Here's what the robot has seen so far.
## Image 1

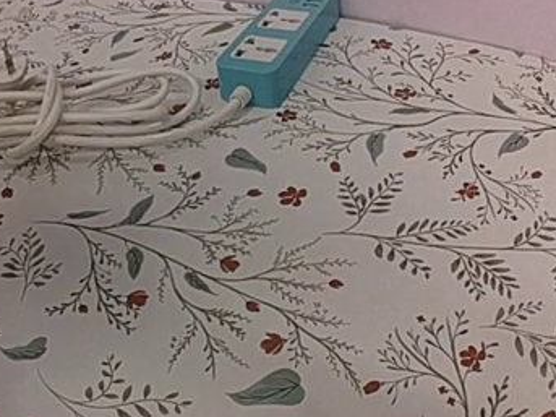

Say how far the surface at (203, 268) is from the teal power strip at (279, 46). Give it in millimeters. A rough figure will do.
~189 millimeters
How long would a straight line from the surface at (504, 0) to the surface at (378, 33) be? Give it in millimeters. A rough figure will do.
Close to 115 millimeters.
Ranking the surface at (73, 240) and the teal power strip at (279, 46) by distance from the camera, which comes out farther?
The teal power strip at (279, 46) is more distant.
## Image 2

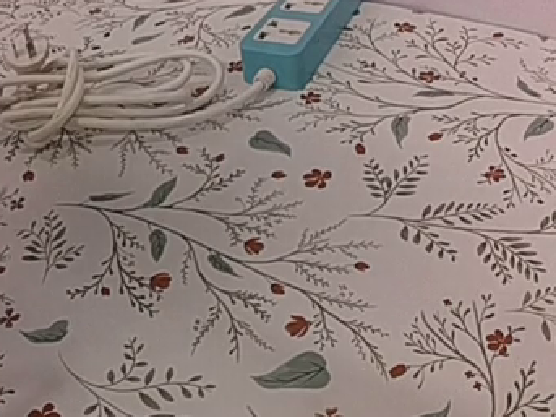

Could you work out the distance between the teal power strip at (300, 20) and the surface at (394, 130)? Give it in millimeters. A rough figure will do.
They're about 120 millimeters apart.
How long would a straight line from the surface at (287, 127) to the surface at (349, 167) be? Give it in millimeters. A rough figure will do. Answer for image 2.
About 56 millimeters, straight-line.
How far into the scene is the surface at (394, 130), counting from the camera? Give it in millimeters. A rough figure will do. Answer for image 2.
The surface at (394, 130) sits about 351 millimeters away.
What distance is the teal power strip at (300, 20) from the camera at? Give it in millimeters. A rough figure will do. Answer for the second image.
Around 402 millimeters.
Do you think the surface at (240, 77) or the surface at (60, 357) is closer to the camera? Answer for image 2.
The surface at (60, 357), by the look of it.
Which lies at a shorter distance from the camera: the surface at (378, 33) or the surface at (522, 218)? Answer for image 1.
The surface at (522, 218) is closer.
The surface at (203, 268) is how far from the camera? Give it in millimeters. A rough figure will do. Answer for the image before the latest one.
Approximately 298 millimeters.
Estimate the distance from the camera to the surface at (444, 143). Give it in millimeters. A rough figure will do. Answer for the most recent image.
The camera is 338 millimeters from the surface at (444, 143).
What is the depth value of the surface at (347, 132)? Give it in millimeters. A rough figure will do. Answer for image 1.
Looks like 370 millimeters.
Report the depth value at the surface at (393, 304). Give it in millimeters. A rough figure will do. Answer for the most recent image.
That's 263 millimeters.
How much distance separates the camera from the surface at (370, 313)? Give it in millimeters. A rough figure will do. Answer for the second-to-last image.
Its depth is about 270 millimeters.
